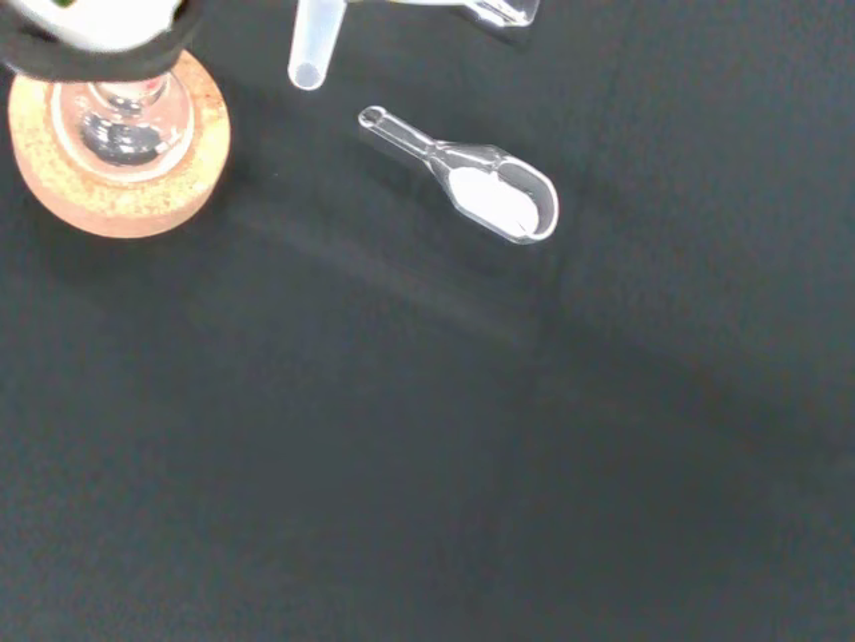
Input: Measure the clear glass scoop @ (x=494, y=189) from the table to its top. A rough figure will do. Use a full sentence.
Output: The clear glass scoop @ (x=494, y=189) rises 2 centimeters from the table.
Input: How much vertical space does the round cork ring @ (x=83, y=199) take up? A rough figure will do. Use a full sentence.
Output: In this pose, the height of the round cork ring @ (x=83, y=199) is 3 centimeters.
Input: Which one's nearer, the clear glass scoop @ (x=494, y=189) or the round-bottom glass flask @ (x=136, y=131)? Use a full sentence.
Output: Looking at the clear glass scoop @ (x=494, y=189) and the round-bottom glass flask @ (x=136, y=131), the camera sits closer to the round-bottom glass flask.
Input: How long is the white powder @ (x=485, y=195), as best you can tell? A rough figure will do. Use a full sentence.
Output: The longest visible dimension of the white powder @ (x=485, y=195) is 5 centimeters.
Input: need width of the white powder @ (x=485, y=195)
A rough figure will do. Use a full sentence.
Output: The true width of the white powder @ (x=485, y=195) is 2 centimeters.
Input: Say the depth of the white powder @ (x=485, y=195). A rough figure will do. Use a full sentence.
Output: The camera is separated from the white powder @ (x=485, y=195) by 39 centimeters.
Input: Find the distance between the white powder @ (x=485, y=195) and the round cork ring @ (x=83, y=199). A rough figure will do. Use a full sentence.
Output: The distance separating the white powder @ (x=485, y=195) and the round cork ring @ (x=83, y=199) is roughly 18 centimeters.
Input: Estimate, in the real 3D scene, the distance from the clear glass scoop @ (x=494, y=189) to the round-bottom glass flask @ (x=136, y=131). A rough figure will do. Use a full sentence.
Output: The distance from the clear glass scoop @ (x=494, y=189) to the round-bottom glass flask @ (x=136, y=131) is 17 centimeters.
